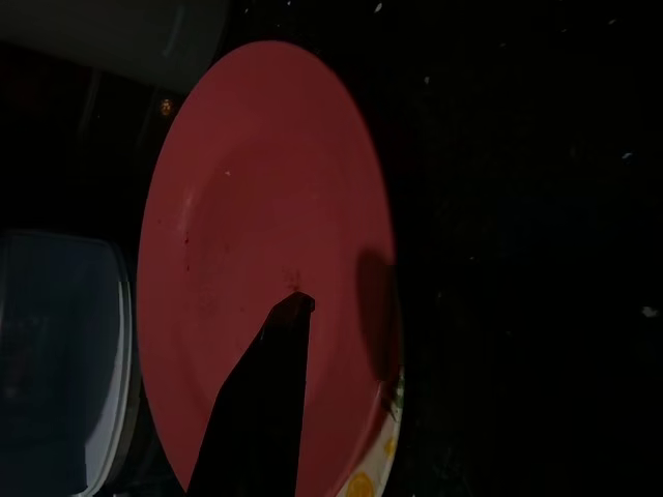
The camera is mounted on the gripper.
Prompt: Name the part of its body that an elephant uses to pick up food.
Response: An elephant uses its trunk to pick up food.

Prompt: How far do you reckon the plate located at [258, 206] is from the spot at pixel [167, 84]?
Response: 7.0 inches

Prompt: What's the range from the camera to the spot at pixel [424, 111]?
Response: 5.9 inches

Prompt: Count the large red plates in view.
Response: One red plate

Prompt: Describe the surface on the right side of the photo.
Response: It is a very dark, nearly black surface with a few small pale specks on it.

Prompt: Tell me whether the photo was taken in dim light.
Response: Yes, the scene is dimly lit.

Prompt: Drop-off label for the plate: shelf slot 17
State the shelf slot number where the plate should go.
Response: Slot 17

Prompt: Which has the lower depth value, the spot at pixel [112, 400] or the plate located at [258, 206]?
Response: The plate located at [258, 206]

